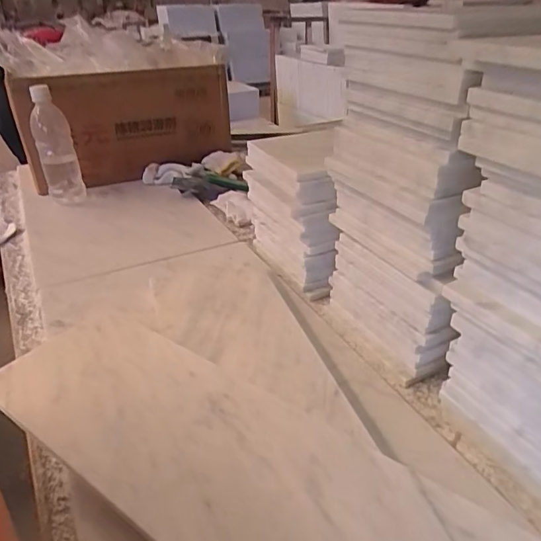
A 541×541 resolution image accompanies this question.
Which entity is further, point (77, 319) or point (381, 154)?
point (77, 319)

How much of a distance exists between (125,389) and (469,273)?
0.319m

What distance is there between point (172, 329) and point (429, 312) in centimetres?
27.1

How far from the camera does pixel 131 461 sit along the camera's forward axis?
0.366m

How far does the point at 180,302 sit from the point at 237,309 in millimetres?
68

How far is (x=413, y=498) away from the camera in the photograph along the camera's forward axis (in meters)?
0.335

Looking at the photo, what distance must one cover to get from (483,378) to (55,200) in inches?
32.56

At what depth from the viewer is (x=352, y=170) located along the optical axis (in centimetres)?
47.7

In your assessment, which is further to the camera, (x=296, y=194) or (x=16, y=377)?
(x=296, y=194)

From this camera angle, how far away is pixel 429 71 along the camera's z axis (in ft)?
1.255

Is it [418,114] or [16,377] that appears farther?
[16,377]

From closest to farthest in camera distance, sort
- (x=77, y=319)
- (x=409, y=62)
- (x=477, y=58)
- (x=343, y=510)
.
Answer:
(x=477, y=58) → (x=343, y=510) → (x=409, y=62) → (x=77, y=319)

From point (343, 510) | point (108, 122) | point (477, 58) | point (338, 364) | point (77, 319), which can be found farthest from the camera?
point (108, 122)

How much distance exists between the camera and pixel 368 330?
0.532 m

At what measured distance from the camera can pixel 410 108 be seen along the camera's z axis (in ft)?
1.321

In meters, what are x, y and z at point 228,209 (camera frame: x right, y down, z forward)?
(-0.076, -0.110, 0.848)

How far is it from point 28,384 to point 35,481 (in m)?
0.085

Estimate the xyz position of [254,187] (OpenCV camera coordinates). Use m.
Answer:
(-0.023, -0.119, 0.672)

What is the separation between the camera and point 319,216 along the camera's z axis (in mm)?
587

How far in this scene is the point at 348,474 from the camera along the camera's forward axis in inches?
13.86

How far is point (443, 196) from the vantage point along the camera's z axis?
1.328 feet

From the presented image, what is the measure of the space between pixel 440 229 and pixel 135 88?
0.746m

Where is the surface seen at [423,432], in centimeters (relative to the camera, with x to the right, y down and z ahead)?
(14.0, 14.9, 43.0)
